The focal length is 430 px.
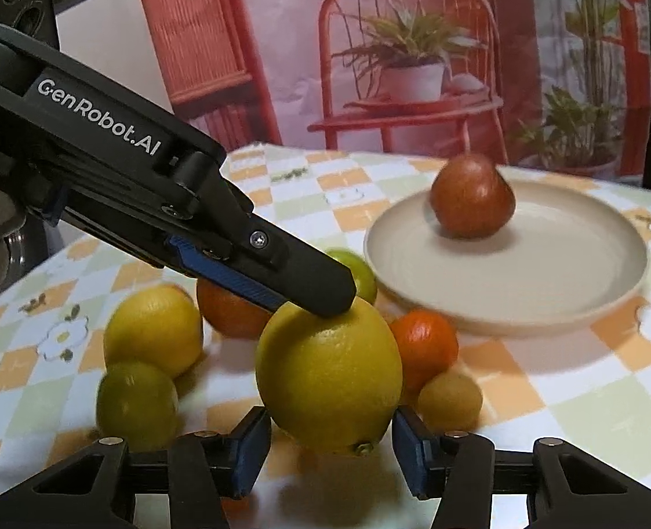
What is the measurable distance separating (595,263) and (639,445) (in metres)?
0.145

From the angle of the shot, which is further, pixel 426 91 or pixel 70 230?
pixel 70 230

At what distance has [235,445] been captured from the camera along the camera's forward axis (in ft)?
0.333

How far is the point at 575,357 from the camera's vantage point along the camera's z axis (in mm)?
199

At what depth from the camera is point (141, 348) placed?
21.9cm

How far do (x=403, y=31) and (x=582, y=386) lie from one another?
0.864 metres

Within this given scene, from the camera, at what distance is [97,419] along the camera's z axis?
0.181 metres

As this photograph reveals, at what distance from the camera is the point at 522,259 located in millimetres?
278

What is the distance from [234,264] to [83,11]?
1302 mm

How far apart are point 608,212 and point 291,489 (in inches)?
11.32

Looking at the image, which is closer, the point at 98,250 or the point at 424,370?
the point at 424,370

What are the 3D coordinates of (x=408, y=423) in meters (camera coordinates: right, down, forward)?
(0.024, 0.045, 0.115)

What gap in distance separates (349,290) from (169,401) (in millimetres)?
117

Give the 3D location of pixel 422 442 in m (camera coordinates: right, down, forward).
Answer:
(0.024, 0.044, 0.101)

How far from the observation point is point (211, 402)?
8.98 inches

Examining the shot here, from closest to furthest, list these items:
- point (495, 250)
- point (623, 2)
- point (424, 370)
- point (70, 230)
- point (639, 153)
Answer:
point (424, 370)
point (495, 250)
point (623, 2)
point (639, 153)
point (70, 230)

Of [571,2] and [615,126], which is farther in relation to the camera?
[615,126]

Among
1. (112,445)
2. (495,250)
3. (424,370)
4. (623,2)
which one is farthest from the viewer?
(623,2)

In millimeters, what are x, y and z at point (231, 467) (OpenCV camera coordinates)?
(-22, 47, 92)

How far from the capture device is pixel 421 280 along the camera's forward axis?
282mm

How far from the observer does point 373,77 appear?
0.881 meters

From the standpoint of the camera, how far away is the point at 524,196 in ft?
1.093

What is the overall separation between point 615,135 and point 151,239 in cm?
123.6
